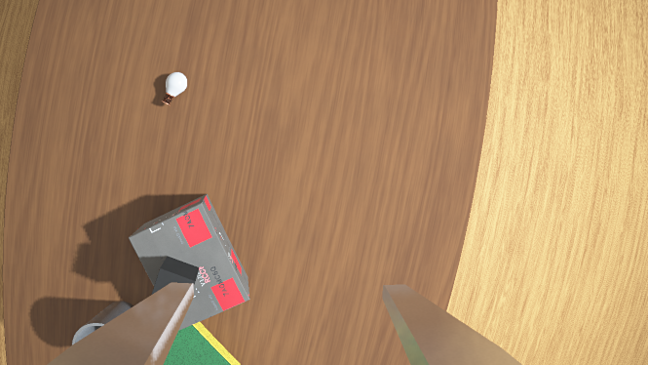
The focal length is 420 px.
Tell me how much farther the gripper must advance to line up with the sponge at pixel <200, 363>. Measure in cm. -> 29.7
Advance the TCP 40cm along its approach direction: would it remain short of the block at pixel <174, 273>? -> no
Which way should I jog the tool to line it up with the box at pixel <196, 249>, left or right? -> left
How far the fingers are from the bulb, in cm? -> 36.7
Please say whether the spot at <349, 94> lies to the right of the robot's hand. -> yes
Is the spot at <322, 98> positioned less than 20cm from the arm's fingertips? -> no
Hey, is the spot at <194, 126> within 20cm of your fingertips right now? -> no
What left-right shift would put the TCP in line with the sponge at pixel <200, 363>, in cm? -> left 10.8
